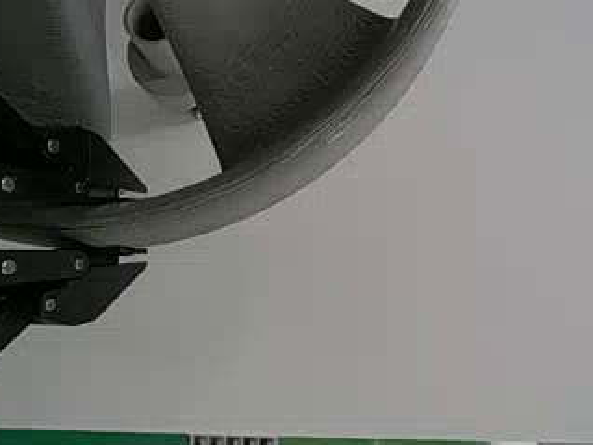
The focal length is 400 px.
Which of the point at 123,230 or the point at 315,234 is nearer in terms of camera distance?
the point at 123,230

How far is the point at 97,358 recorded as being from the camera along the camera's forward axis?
13.31 inches

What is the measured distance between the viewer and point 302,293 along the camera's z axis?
0.342m

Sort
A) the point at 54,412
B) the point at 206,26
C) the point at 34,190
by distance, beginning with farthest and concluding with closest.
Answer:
1. the point at 54,412
2. the point at 206,26
3. the point at 34,190

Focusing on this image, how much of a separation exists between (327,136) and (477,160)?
28.5 cm

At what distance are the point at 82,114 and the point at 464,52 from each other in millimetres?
344

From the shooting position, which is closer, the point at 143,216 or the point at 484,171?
the point at 143,216

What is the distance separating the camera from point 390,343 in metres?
0.336

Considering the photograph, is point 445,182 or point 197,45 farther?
point 445,182

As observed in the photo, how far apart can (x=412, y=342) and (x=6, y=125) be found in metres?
0.315

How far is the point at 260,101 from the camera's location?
0.461 ft

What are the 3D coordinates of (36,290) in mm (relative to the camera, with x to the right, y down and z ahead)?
(-73, 19, 114)

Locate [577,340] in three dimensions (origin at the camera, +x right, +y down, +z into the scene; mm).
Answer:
(241, 101, 332)

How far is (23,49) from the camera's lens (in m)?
0.143

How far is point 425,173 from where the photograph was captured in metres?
0.354

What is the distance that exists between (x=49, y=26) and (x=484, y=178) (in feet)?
1.091

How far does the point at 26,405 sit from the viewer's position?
334 mm

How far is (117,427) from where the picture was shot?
0.331 m

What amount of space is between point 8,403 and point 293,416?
238 millimetres

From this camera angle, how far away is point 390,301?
340mm

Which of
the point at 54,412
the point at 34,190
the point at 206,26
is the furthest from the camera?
the point at 54,412

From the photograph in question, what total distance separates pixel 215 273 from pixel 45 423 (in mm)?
186

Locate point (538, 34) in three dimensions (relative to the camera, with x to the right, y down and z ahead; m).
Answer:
(0.229, -0.179, 0.371)
